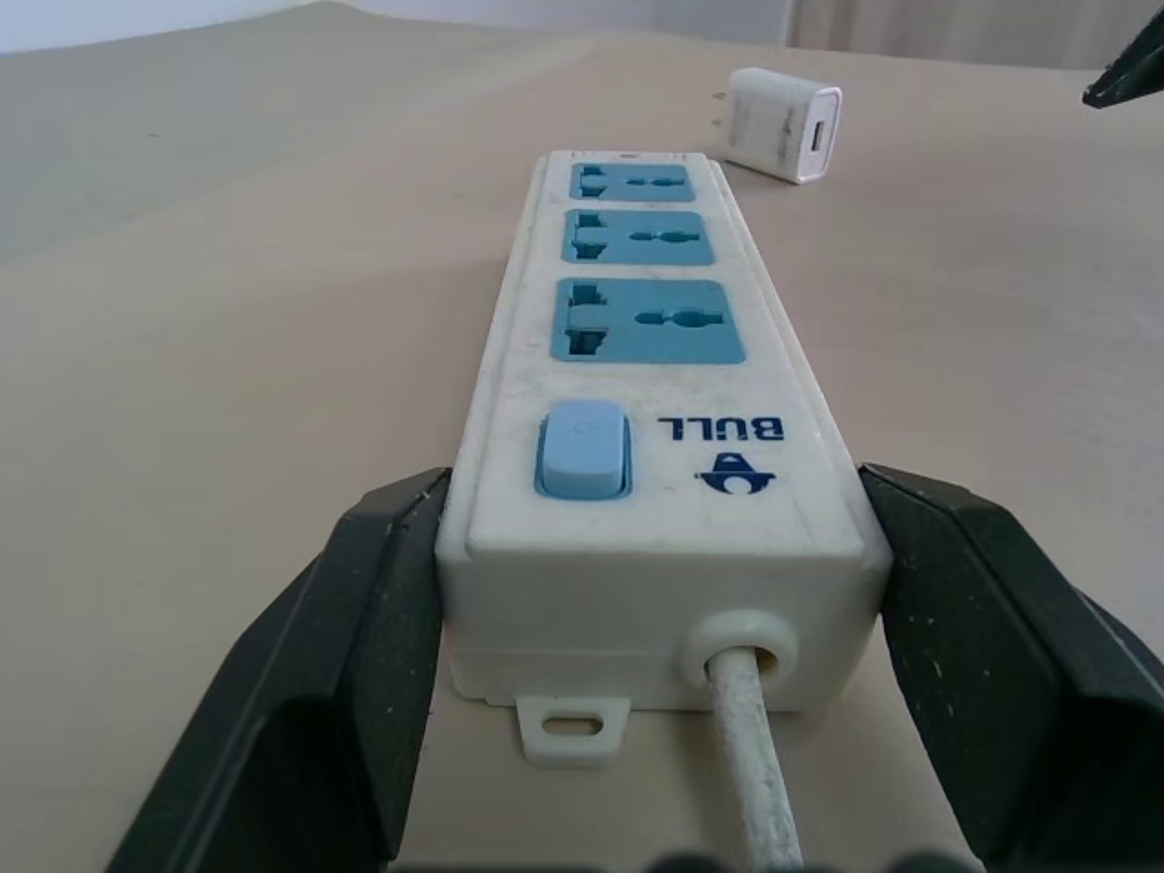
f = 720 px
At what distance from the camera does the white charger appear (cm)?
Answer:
29.7 centimetres
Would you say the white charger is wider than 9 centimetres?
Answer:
no
